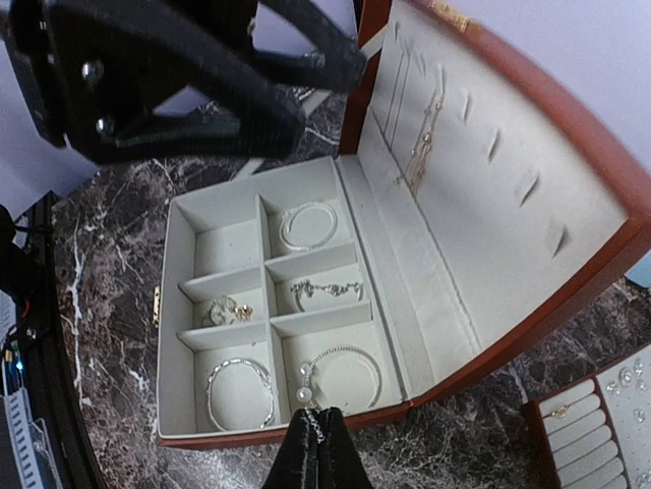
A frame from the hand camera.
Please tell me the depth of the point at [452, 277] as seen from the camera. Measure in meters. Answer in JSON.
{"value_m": 0.18}
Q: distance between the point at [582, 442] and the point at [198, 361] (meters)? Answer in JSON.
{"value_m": 0.32}
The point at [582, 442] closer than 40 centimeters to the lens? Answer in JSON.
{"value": true}
